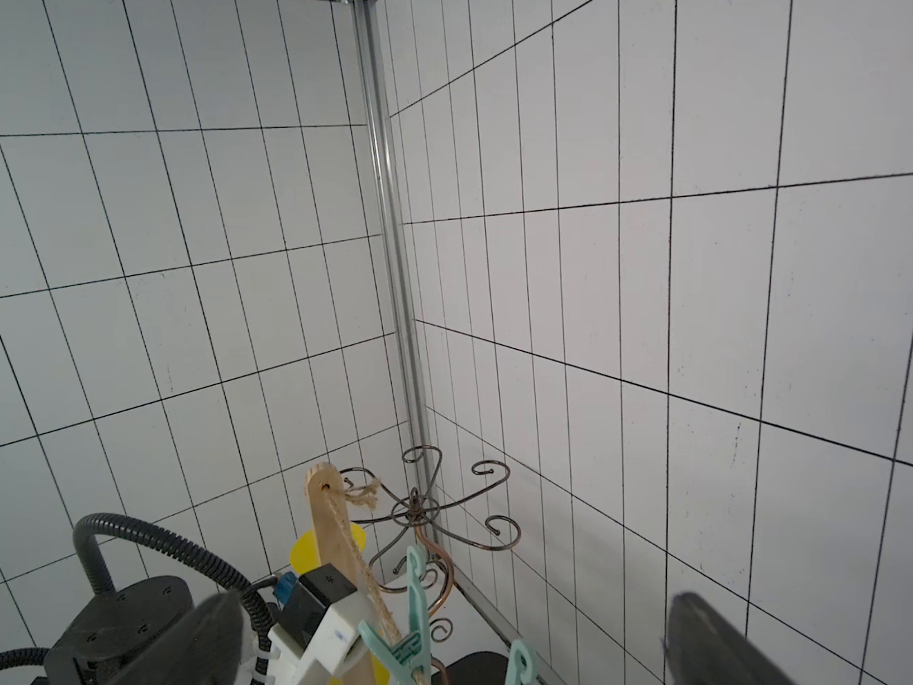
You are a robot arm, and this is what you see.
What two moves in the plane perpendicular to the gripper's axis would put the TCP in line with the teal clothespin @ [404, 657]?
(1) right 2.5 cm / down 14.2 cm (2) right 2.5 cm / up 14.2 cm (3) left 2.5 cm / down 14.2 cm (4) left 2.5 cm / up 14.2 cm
(3)
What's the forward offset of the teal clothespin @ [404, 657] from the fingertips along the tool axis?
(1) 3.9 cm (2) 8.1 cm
(2)
